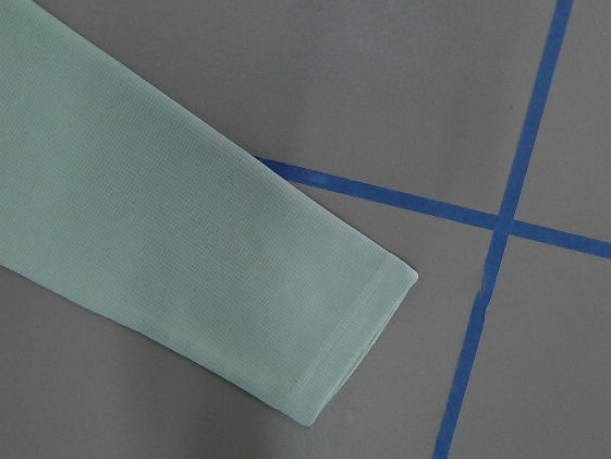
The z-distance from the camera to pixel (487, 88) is 31.1 centimeters.
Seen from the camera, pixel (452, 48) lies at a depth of 30.9 centimeters.
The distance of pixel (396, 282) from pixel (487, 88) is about 13.4 centimeters.
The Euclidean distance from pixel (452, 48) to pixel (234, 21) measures 13.5 centimeters.
